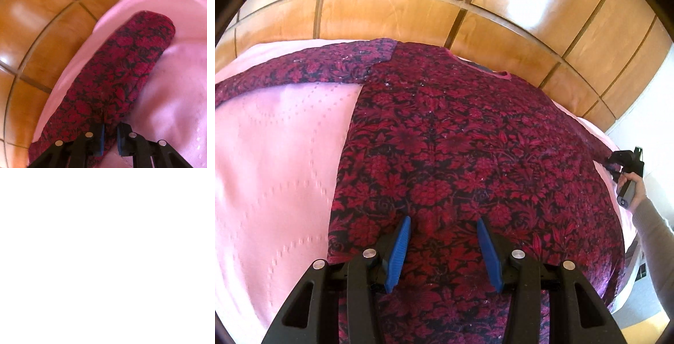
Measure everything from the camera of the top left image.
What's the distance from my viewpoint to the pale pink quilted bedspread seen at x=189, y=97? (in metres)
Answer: 0.077 m
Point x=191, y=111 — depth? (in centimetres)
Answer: 6.8 cm
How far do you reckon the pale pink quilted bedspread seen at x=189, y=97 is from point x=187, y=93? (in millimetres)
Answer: 5 mm
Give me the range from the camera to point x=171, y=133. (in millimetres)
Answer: 73 mm
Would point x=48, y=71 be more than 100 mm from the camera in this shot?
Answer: yes
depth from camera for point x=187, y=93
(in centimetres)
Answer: 7.9 cm
